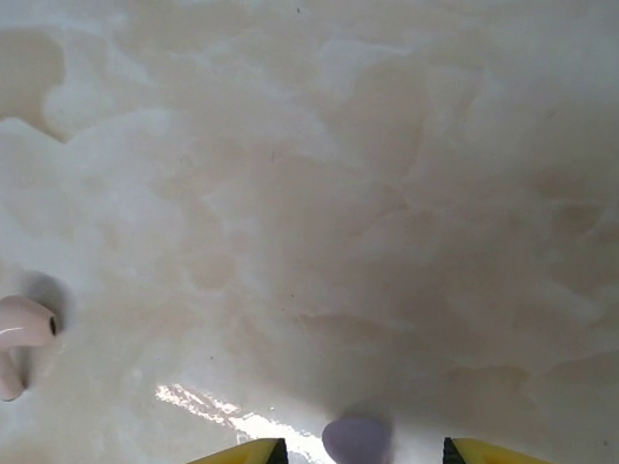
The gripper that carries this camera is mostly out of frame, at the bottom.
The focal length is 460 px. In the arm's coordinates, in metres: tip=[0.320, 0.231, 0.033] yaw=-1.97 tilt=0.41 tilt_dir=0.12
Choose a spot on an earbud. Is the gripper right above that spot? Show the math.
Earbud: at (19, 322)
Spot straight below the gripper: (384, 421)
Gap right in the image ≈ -0.097 m
Gap up in the image ≈ 0.023 m
Image right, in the arm's axes = (cos(yaw), sin(yaw)) = (cos(-1.97), sin(-1.97)) = (-0.389, -0.921)
Image up, in the arm's axes = (-sin(yaw), cos(yaw)) = (0.921, -0.389)
Move = gap right × image right + gap up × image up = -0.097 × (-0.389, -0.921) + 0.023 × (0.921, -0.389) = (0.059, 0.080) m
Goal = tip + move = (0.320, 0.231) + (0.059, 0.080) = (0.379, 0.311) m
Distance to move = √(0.059² + 0.080²) = 0.099 m
Lined up (within 0.02 m)? 0.099 ≥ 0.02, so no
